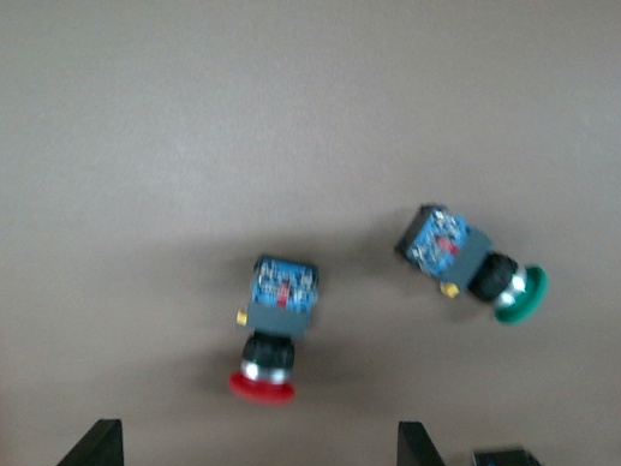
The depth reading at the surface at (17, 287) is 260 mm.
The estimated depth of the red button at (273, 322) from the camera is 249 mm.
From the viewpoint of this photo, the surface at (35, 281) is 261 mm away.
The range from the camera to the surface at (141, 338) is 270 mm.
